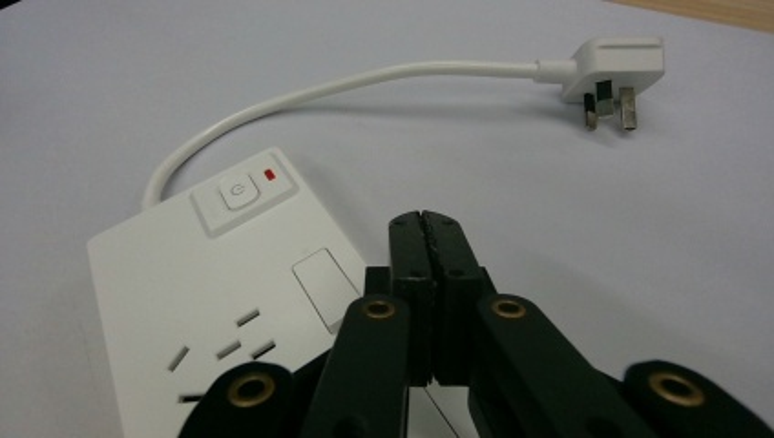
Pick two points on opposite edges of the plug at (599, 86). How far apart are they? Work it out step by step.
Real span ≈ 3.4 cm
Opposite edges: (599, 39), (599, 117)
Span in pixels = 117 - 39 = 78 px
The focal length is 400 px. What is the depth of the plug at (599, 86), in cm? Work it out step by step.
Distance = focal length * real span / span in pixels = 400 * 3.4 / 78 = 17.4 cm
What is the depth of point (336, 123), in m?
0.215
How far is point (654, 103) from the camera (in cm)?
19.8
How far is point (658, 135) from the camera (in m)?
0.186
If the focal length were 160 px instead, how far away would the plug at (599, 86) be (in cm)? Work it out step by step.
Distance = focal length * real span / span in pixels = 160 * 3.4 / 78 = 7.0 cm
